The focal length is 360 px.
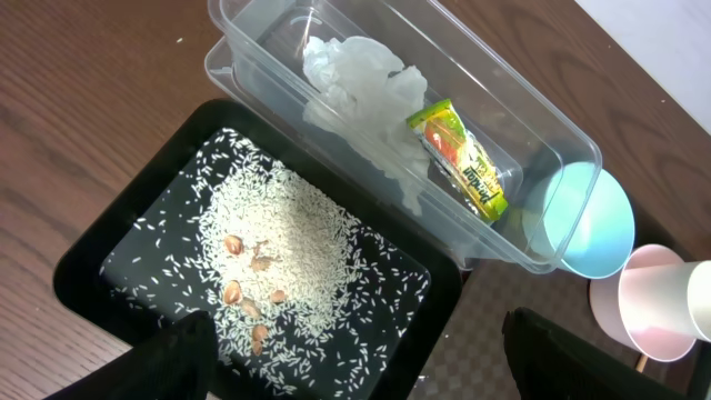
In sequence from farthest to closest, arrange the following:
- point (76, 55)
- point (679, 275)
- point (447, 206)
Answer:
point (679, 275)
point (76, 55)
point (447, 206)

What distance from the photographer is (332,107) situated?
9.99 inches

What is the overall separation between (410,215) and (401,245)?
3.3 cm

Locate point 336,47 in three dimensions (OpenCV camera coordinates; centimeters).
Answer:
(-2.1, -14.1, 33.0)

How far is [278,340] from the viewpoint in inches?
11.99

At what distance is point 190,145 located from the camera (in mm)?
299

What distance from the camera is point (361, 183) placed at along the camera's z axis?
0.33m

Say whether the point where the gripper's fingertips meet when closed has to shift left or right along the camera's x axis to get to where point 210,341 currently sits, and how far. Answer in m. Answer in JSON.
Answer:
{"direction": "left", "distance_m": 0.036}

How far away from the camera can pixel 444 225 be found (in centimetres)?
30.9

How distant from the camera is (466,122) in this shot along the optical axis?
0.38m

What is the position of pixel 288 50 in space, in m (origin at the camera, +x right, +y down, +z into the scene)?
(-0.069, -0.147, 0.352)

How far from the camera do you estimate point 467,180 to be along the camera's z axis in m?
0.36

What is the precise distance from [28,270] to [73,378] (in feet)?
0.28

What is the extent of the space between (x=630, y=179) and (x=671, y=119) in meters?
0.14

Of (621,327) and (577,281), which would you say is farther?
(577,281)

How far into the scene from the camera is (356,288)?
332 mm

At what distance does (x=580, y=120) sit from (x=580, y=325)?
25.0 cm

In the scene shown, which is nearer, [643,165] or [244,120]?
[244,120]

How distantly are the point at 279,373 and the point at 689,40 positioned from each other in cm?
61.7

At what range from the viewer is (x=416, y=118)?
1.172 feet

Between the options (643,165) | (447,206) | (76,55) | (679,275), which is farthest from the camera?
(643,165)

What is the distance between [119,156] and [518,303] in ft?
1.32

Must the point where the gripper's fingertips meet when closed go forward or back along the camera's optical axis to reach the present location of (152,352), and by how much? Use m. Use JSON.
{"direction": "back", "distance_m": 0.028}

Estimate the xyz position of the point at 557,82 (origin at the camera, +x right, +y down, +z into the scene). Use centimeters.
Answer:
(25.2, -15.0, 45.5)

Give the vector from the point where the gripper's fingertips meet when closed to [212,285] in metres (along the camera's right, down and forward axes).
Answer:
(-0.119, 0.035, 0.201)

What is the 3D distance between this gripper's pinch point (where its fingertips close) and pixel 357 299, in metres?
0.24

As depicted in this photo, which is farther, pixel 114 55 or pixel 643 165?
pixel 643 165
